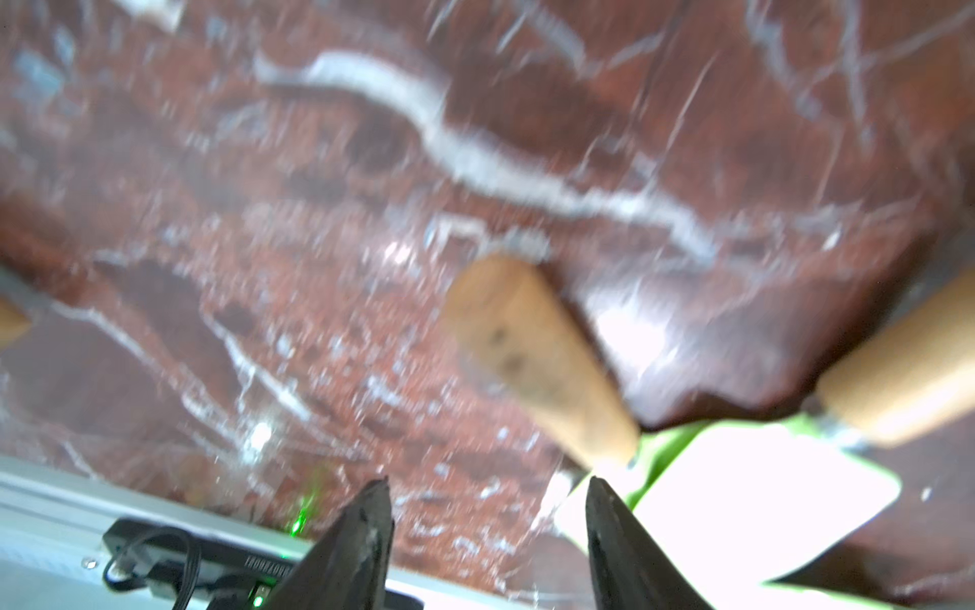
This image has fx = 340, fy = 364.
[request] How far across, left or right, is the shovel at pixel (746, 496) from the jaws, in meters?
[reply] 0.100 to the right
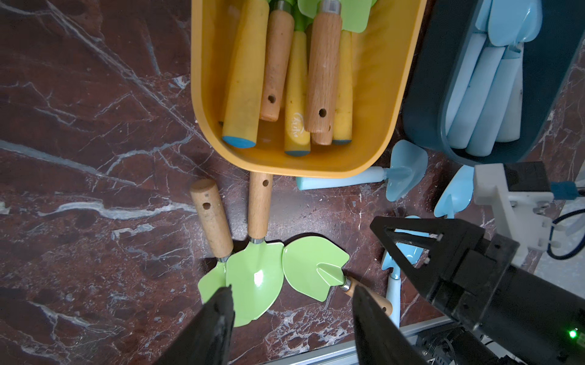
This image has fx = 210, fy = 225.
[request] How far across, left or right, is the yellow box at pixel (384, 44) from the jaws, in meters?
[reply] 0.087 to the right
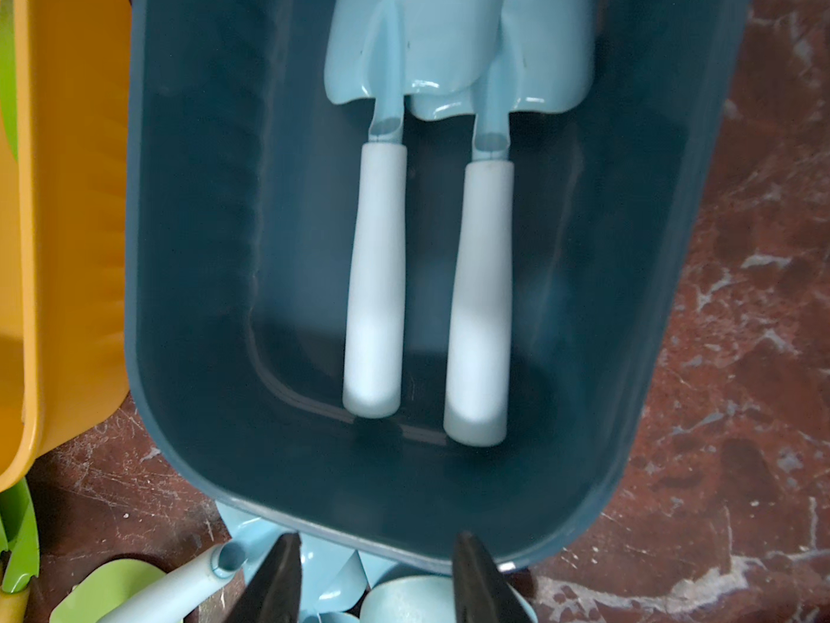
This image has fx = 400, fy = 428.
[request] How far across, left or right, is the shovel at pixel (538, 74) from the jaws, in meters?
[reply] 0.054 to the right
